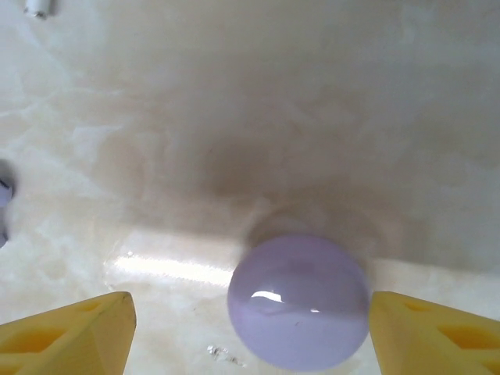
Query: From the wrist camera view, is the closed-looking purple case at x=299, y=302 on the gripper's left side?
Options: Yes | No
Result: No
